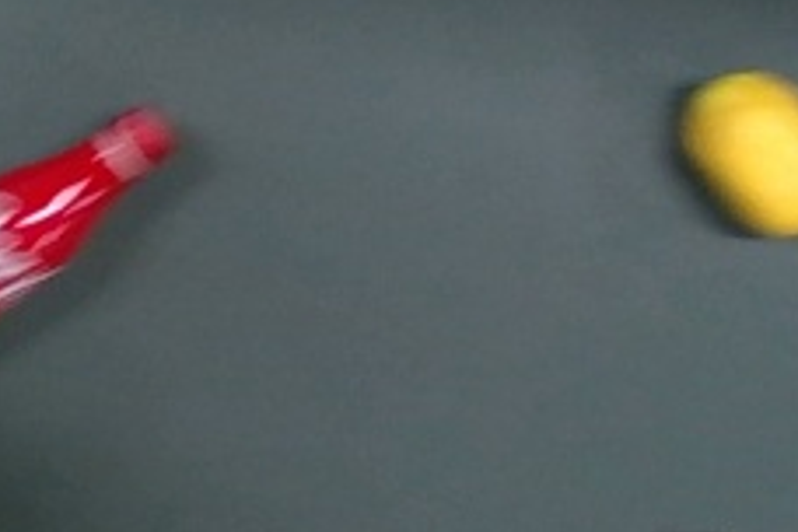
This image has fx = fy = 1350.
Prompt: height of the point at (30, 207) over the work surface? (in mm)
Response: 42 millimeters

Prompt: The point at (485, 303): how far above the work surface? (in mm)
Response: 0 millimeters

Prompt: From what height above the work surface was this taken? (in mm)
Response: 637 millimeters

